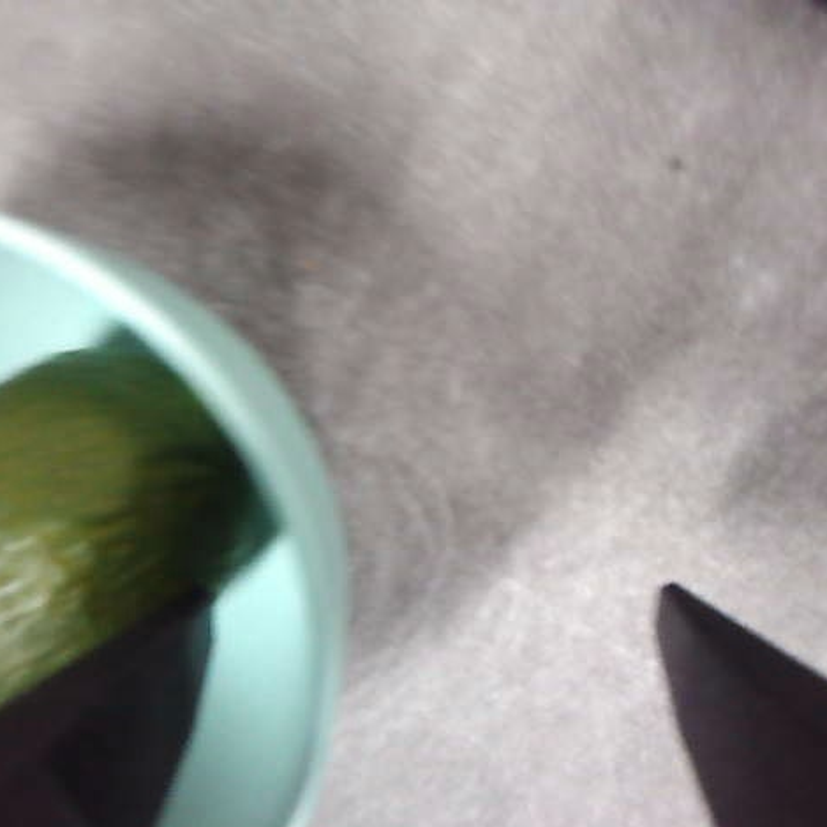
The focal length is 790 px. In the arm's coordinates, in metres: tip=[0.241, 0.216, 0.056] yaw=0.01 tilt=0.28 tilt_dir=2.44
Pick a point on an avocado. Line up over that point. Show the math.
Avocado: pixel (83, 494)
Where the gripper would land: (471, 544)
Error right in the image: about -0.042 m
Error up in the image: about 0.023 m
Image right, in the arm's axes = (cos(yaw), sin(yaw)) = (cos(0.01), sin(0.01)) = (1.000, 0.010)
Image up, in the arm's axes = (-sin(yaw), cos(yaw)) = (-0.010, 1.000)
Move = error right * image right + error up * image up = -0.042 * (1.000, 0.010) + 0.023 * (-0.010, 1.000) = (-0.042, 0.023) m
Target = tip + move = (0.241, 0.216) + (-0.042, 0.023) = (0.199, 0.239) m
Length of the move = sqrt((-0.042)^2 + 0.023^2) = 0.048 m
Lined up before moving (within 0.02 m)? 0.048 >= 0.02, so no
